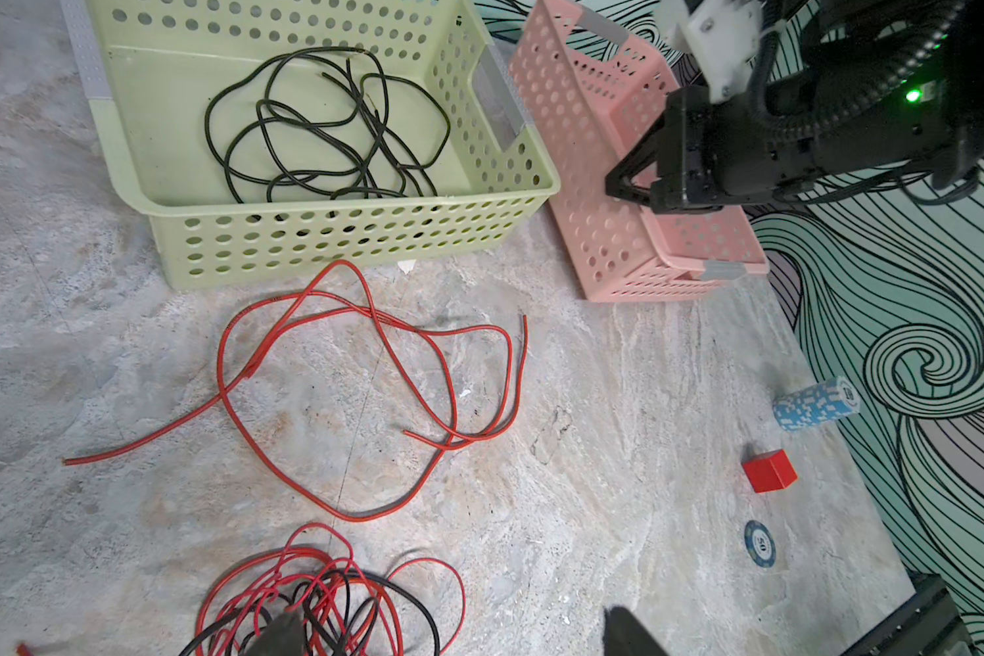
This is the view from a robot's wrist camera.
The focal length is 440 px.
**My fingers need to get to the pale green rectangular basket @ 169,32. Left or right, up or down, forward or back, by how much each (centimeters)? Return JSON. Count right and down and forward as positive.**
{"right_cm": -20.7, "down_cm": -15.2, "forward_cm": 33.4}

**Does reaching the pink basket @ 642,257 mean moving the hand left or right? Return JSON.**
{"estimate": "right"}

**Find the distance between the pink basket @ 642,257 and the camera. Measure in centimeters. Return JSON.**
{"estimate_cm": 37.2}

**Find the gripper-frame vertical offset from the pointing axis to the pink basket @ 642,257. Measure in centimeters. Return JSON. Positive means down.**
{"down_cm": -0.2}

